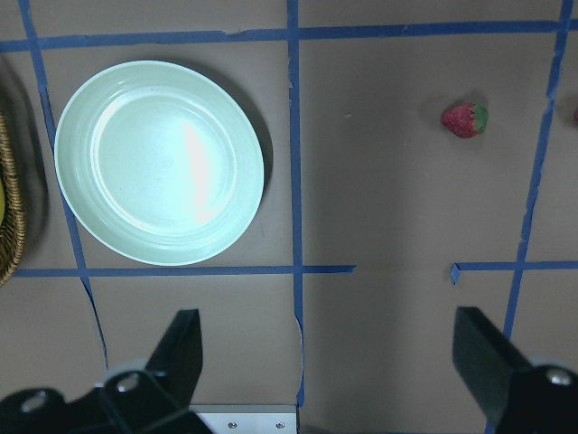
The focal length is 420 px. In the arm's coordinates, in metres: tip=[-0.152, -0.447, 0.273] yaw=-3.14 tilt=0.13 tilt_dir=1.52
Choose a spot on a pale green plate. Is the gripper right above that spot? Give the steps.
Pale green plate: at (160, 162)
Where the gripper would land: (315, 162)
Gap right in the image ≈ -0.153 m
Gap up in the image ≈ 0.004 m
Image right, in the arm's axes = (cos(yaw), sin(yaw)) = (cos(-3.14), sin(-3.14)) = (-1.000, -0.002)
Image up, in the arm's axes = (-sin(yaw), cos(yaw)) = (0.002, -1.000)
Move = gap right * image right + gap up * image up = -0.153 * (-1.000, -0.002) + 0.004 * (0.002, -1.000) = (0.153, -0.004) m
Goal = tip + move = (-0.152, -0.447) + (0.153, -0.004) = (0.001, -0.451) m
Length of the move = sqrt(0.153^2 + (-0.004)^2) = 0.153 m
Lined up (within 0.02 m)? 0.153 >= 0.02, so no
